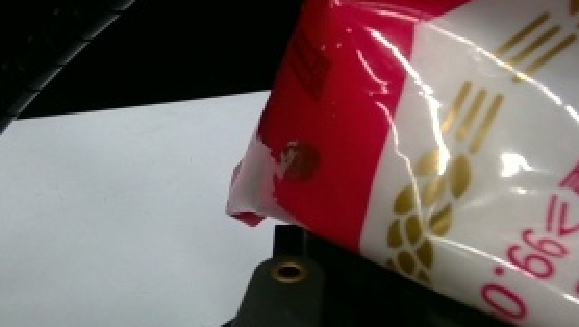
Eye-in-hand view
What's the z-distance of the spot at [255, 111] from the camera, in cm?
Roughly 45.3 centimeters.
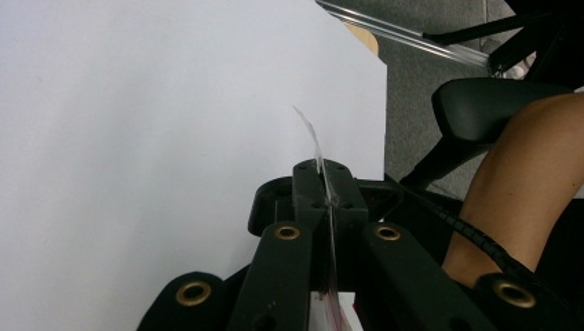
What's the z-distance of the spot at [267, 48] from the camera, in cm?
Roughly 33.9 centimeters.
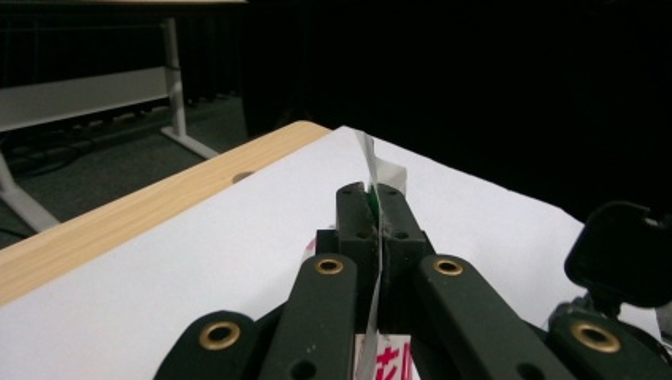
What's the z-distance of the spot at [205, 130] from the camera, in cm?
Roughly 200.9 centimeters.
